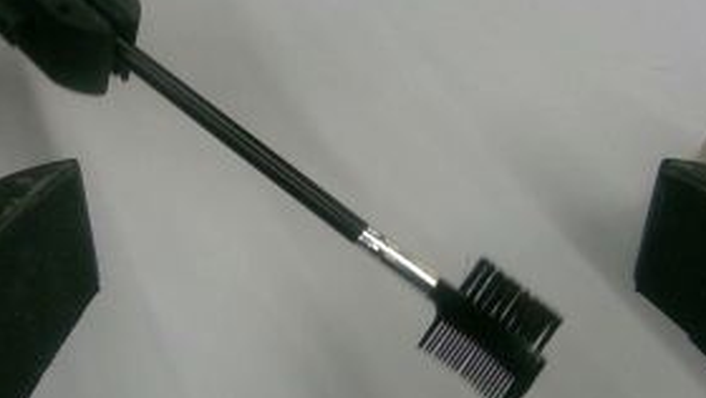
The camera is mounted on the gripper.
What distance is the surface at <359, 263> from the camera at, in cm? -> 21.9 cm
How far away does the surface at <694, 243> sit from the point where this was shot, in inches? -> 3.2 in
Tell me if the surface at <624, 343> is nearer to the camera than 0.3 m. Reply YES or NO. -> YES
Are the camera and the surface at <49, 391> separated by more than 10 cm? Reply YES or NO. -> YES
